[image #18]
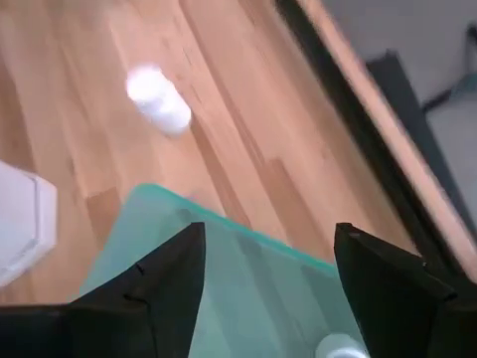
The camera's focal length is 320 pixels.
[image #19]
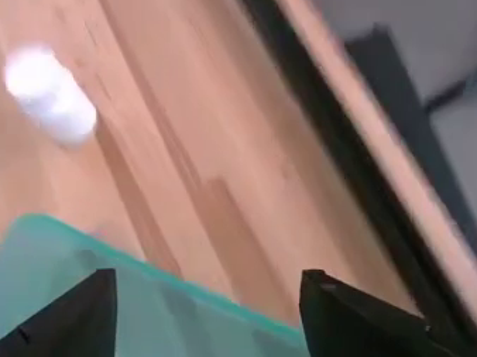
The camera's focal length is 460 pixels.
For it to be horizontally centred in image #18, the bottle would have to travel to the right.
